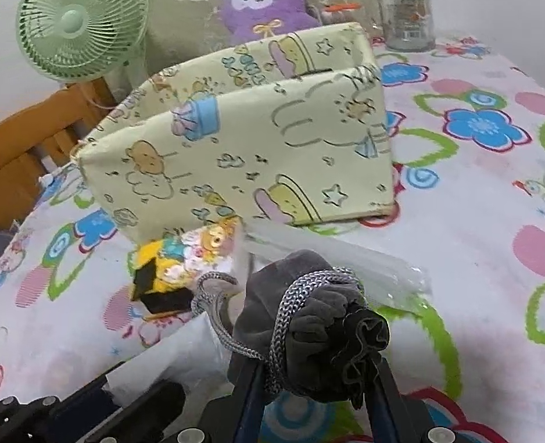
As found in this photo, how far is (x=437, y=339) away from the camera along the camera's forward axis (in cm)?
15.0

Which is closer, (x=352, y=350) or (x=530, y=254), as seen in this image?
(x=352, y=350)

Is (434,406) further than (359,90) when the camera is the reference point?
No

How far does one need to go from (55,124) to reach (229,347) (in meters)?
0.82

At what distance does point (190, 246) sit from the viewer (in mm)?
216

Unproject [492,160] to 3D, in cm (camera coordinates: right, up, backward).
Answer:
(16.6, 5.3, -23.6)

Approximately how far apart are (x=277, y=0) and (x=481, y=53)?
0.31m

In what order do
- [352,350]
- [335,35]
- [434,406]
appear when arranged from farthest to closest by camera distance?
[335,35] > [434,406] > [352,350]

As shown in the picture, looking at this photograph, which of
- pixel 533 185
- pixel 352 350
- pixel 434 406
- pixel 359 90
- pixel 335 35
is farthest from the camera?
pixel 335 35

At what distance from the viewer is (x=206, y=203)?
0.22 m

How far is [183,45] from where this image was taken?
63.2 centimetres

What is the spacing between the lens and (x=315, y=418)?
14.0 cm

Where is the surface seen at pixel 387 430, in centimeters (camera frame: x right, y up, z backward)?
(2.8, -5.1, -7.3)

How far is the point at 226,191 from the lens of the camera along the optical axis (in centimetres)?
21.6

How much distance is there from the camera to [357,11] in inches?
18.95

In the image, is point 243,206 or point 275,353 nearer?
point 275,353

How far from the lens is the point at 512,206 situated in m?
0.20

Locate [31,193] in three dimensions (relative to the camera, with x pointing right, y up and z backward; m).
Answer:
(-0.689, 0.109, -0.853)

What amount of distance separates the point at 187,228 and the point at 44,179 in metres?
0.41

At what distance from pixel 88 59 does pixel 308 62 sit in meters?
0.35

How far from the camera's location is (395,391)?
0.281ft

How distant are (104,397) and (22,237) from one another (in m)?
0.38

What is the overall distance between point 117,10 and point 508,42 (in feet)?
2.21
